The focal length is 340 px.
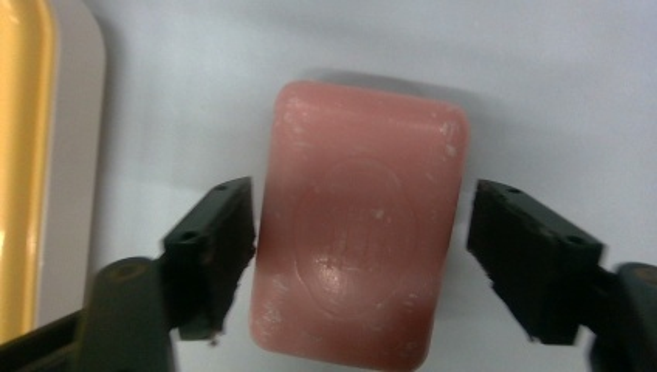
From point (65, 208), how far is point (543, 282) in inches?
4.97

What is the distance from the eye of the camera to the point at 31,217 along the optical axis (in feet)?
0.293

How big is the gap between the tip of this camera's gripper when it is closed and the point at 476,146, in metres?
0.045

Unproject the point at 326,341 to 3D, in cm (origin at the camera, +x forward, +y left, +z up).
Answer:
(9.3, 0.0, -4.3)

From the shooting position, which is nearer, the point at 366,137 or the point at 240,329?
the point at 366,137

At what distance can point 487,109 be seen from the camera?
11.1 centimetres

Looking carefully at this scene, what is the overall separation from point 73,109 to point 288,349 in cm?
9.3

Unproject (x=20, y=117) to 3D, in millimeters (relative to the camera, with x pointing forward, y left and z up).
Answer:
(84, 77, 17)

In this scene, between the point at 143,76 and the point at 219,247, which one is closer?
the point at 219,247

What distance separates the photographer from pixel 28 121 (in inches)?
3.36

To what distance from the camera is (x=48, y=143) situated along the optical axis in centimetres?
9.0

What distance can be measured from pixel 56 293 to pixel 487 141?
14.4 cm

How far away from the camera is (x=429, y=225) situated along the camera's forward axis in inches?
3.46

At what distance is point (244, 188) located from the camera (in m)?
0.089

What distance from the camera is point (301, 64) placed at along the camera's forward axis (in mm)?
112

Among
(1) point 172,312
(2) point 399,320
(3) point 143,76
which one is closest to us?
(1) point 172,312

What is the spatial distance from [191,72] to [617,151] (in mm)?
145

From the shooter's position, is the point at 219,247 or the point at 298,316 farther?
the point at 298,316

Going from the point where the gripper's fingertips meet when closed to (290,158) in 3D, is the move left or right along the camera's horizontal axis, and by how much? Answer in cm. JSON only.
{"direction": "left", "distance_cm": 1.9}

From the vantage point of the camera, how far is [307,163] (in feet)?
0.287

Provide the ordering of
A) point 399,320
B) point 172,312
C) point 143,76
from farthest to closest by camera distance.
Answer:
point 143,76 > point 399,320 > point 172,312

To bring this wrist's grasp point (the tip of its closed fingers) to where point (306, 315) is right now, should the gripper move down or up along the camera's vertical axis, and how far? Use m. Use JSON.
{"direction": "down", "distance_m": 0.029}

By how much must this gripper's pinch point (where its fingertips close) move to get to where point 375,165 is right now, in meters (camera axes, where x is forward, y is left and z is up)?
(-0.026, -0.003, 0.012)

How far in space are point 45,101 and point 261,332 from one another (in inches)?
3.31

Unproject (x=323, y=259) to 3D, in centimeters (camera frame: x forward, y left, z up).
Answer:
(9.0, 0.1, -2.0)

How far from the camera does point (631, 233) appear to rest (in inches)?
4.48

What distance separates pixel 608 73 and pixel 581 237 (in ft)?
0.248
